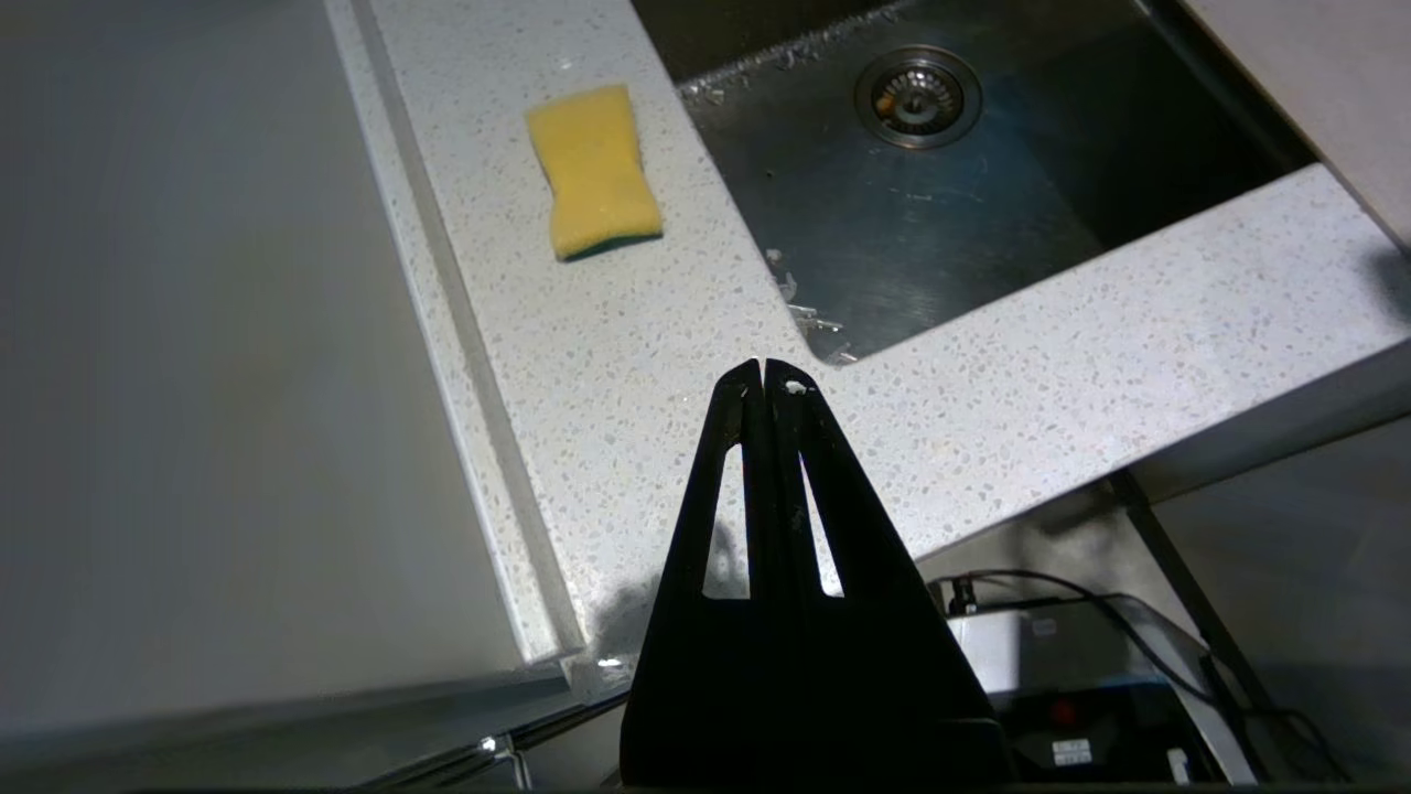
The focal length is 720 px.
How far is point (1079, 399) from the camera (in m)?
0.351
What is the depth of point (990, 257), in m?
0.634
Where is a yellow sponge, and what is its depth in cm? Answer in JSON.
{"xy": [580, 125], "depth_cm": 39.8}
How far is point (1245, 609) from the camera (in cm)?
97.5
